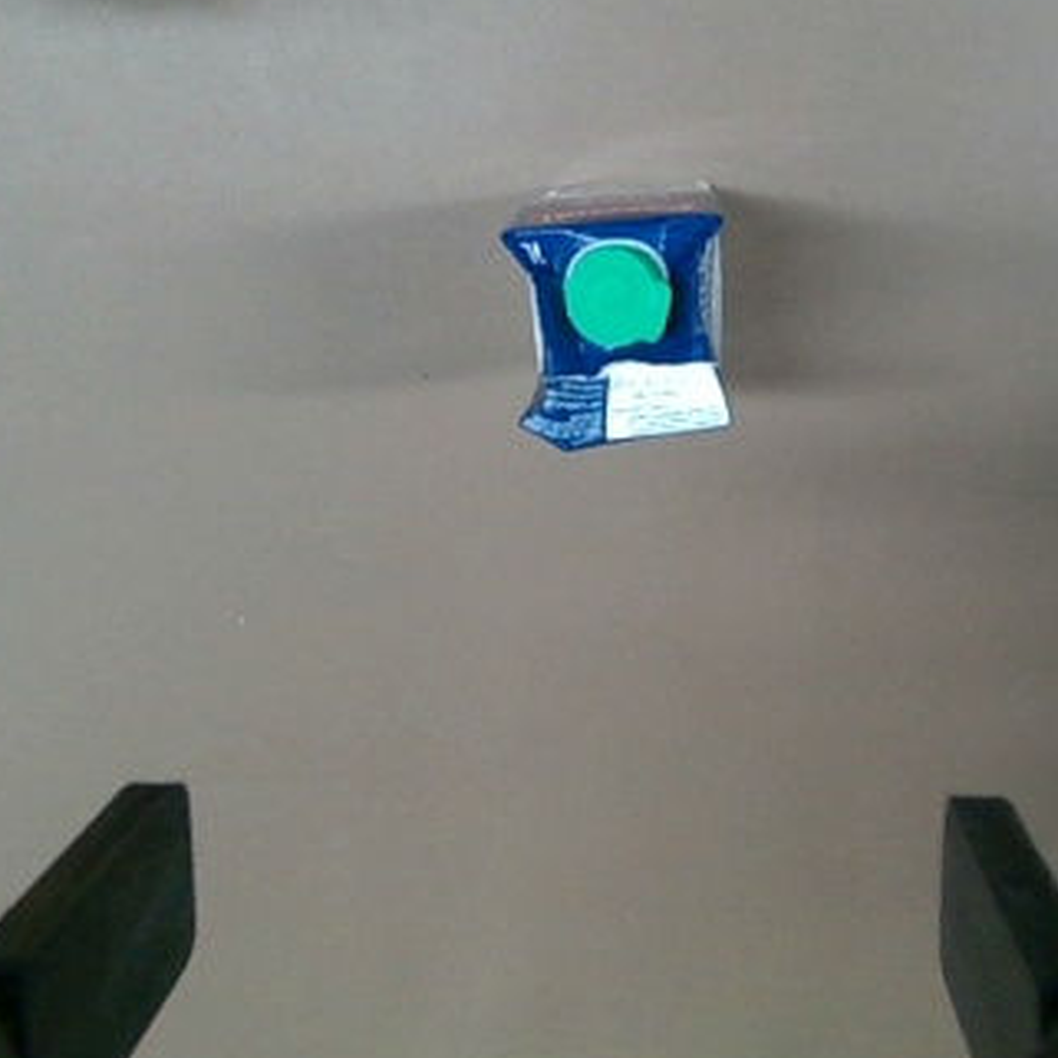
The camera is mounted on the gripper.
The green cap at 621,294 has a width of 3 cm.
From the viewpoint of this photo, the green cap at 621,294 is 39 cm away.
